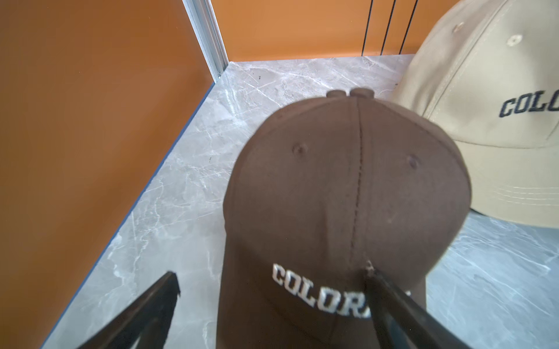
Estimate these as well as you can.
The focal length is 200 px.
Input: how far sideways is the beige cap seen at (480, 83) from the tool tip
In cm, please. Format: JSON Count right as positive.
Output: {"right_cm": 20.0}
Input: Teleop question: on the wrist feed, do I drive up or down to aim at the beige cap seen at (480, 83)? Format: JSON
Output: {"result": "up"}
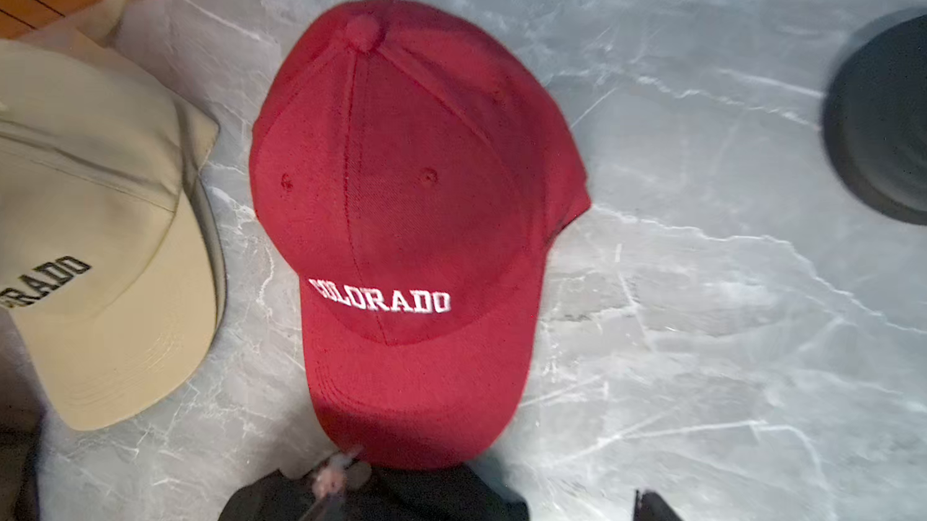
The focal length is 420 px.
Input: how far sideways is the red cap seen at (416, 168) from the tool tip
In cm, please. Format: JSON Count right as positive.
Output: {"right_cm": -3.4}
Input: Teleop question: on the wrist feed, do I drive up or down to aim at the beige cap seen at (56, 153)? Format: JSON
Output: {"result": "up"}
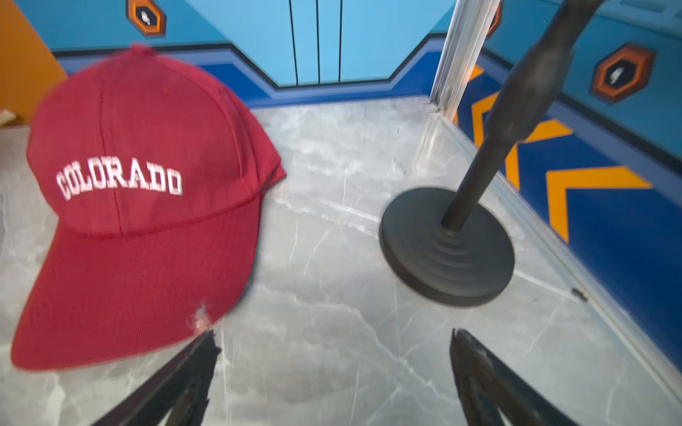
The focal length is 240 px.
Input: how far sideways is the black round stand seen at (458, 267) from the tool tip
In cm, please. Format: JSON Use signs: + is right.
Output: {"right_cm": 9.9}
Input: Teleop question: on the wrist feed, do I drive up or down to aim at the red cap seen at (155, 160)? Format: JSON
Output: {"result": "up"}
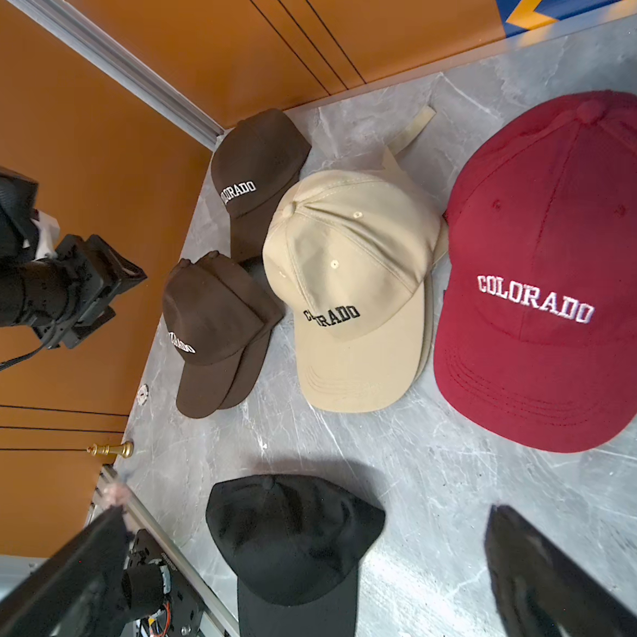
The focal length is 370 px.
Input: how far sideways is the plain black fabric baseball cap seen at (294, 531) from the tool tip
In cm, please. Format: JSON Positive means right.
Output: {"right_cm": -1.4}
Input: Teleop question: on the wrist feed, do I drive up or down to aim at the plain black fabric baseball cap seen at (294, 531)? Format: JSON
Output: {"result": "down"}
